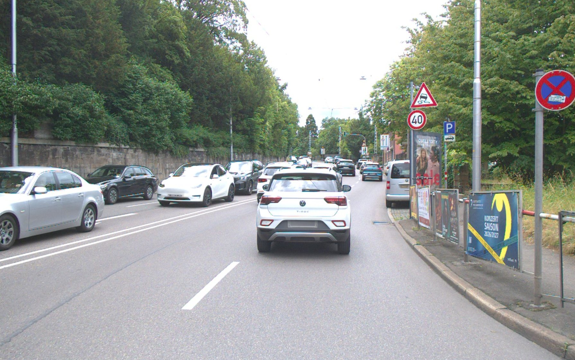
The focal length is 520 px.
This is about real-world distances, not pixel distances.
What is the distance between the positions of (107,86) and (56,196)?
2048 centimetres

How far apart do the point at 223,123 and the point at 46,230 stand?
36.1 metres

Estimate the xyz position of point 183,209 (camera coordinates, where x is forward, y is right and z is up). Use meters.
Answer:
(18.66, -3.73, -1.02)

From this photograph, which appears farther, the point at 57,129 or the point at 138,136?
the point at 138,136

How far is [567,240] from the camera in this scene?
29.1 ft

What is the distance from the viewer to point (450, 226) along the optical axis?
9532 mm

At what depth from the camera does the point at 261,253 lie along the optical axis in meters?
9.32

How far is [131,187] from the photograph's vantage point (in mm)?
21603

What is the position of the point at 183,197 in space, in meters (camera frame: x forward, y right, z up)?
(19.36, -3.85, -0.62)

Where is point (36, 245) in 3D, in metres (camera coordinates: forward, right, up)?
(10.27, -4.94, -1.23)

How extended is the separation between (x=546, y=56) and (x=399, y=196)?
715cm

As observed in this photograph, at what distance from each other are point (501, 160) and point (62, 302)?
19.8 meters

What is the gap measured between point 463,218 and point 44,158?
1866 cm

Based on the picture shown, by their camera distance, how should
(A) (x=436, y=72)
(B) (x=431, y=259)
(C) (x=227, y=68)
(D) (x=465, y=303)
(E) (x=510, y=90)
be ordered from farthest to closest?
1. (C) (x=227, y=68)
2. (A) (x=436, y=72)
3. (E) (x=510, y=90)
4. (B) (x=431, y=259)
5. (D) (x=465, y=303)

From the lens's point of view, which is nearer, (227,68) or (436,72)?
(436,72)

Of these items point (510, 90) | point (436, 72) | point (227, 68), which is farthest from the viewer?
point (227, 68)

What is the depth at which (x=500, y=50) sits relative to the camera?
1755 cm

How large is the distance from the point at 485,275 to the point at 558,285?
1.03m

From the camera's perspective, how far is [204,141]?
38.6m

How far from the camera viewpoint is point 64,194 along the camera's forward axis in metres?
11.4

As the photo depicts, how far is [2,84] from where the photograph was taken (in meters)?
18.8

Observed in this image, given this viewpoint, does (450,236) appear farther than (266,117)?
No

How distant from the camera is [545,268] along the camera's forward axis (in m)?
7.53
